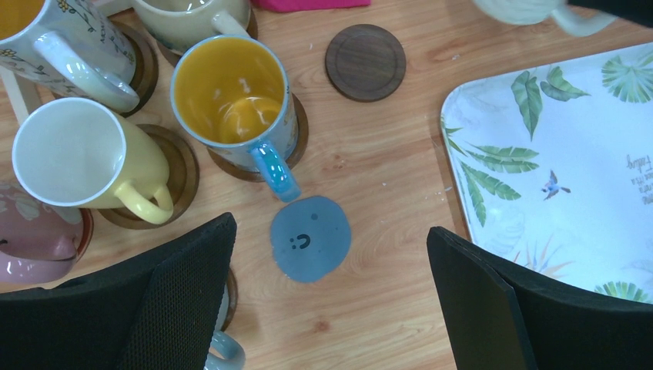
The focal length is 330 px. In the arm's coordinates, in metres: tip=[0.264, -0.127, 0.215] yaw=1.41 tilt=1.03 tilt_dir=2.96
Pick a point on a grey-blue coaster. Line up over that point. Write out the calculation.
Grey-blue coaster: at (311, 230)
Where the gripper would land: (326, 236)
Error right in the image ~ -0.015 m
Error up in the image ~ 0.006 m
Image right, in the arm's axes = (cos(yaw), sin(yaw)) = (cos(1.41), sin(1.41)) = (0.160, 0.987)
Image up, in the arm's axes = (-sin(yaw), cos(yaw)) = (-0.987, 0.160)
Move = error right * image right + error up * image up = -0.015 * (0.160, 0.987) + 0.006 * (-0.987, 0.160) = (-0.008, -0.014) m
Target = tip + move = (0.264, -0.127) + (-0.008, -0.014) = (0.256, -0.141) m
Distance to move = sqrt((-0.008)**2 + (-0.014)**2) = 0.016 m
Lined up already (within 0.02 m)? 0.016 < 0.02, so yes
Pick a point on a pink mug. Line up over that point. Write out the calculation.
Pink mug: at (46, 231)
Where the gripper would land: (326, 236)
Error right in the image ~ -0.241 m
Error up in the image ~ -0.003 m
Image right, in the arm's axes = (cos(yaw), sin(yaw)) = (cos(1.41), sin(1.41)) = (0.160, 0.987)
Image up, in the arm's axes = (-sin(yaw), cos(yaw)) = (-0.987, 0.160)
Move = error right * image right + error up * image up = -0.241 * (0.160, 0.987) + (-0.003) * (-0.987, 0.160) = (-0.036, -0.238) m
Target = tip + move = (0.264, -0.127) + (-0.036, -0.238) = (0.228, -0.365) m
Distance to move = sqrt((-0.036)**2 + (-0.238)**2) = 0.241 m
Lined up already (within 0.02 m)? 0.241 >= 0.02, so no
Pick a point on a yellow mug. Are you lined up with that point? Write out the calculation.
Yellow mug: at (89, 162)
Where the gripper would land: (326, 236)
Error right in the image ~ -0.219 m
Error up in the image ~ 0.062 m
Image right, in the arm's axes = (cos(yaw), sin(yaw)) = (cos(1.41), sin(1.41)) = (0.160, 0.987)
Image up, in the arm's axes = (-sin(yaw), cos(yaw)) = (-0.987, 0.160)
Move = error right * image right + error up * image up = -0.219 * (0.160, 0.987) + 0.062 * (-0.987, 0.160) = (-0.096, -0.206) m
Target = tip + move = (0.264, -0.127) + (-0.096, -0.206) = (0.168, -0.333) m
Distance to move = sqrt((-0.096)**2 + (-0.206)**2) = 0.227 m
Lined up (within 0.02 m)? 0.227 >= 0.02, so no
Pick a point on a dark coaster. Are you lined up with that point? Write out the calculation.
Dark coaster: at (366, 57)
Where the gripper would land: (326, 236)
Error right in the image ~ 0.040 m
Error up in the image ~ 0.197 m
Image right, in the arm's axes = (cos(yaw), sin(yaw)) = (cos(1.41), sin(1.41)) = (0.160, 0.987)
Image up, in the arm's axes = (-sin(yaw), cos(yaw)) = (-0.987, 0.160)
Move = error right * image right + error up * image up = 0.040 * (0.160, 0.987) + 0.197 * (-0.987, 0.160) = (-0.188, 0.071) m
Target = tip + move = (0.264, -0.127) + (-0.188, 0.071) = (0.076, -0.056) m
Distance to move = sqrt((-0.188)**2 + 0.071**2) = 0.201 m
Lined up (within 0.02 m)? 0.201 >= 0.02, so no
